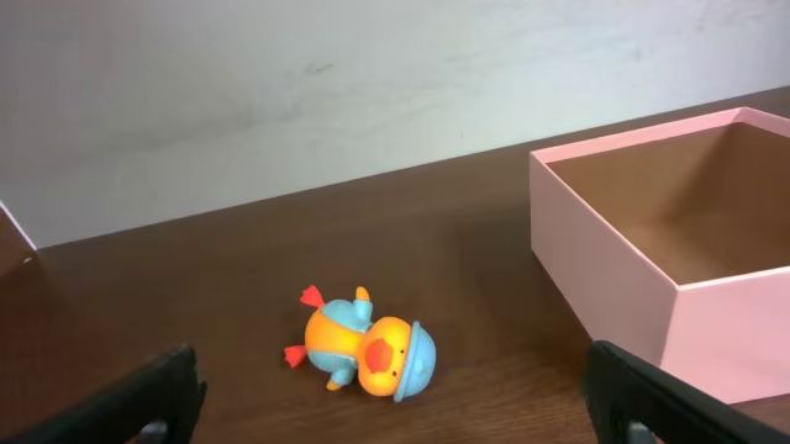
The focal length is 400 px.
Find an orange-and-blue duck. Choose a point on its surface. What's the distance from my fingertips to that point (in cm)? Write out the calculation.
Where the fingertips would meet: at (393, 364), depth ≈ 9.5 cm
Orange-and-blue duck: at (383, 350), depth ≈ 26.8 cm
Ahead = object depth − fingertip depth = 26.8 − 9.5 = 17.3 cm
Right of the fingertips ≈ -0.8 cm
Down from the fingertips ≈ 5.2 cm
Straight-line distance = √(ahead² + right² + down²) = √(17.3² + (-0.8)² + 5.2²) = 18.1 cm
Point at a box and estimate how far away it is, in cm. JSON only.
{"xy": [659, 197], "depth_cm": 36.4}
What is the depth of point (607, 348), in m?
0.086
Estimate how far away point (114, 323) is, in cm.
42.0
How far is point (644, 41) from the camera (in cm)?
57.1
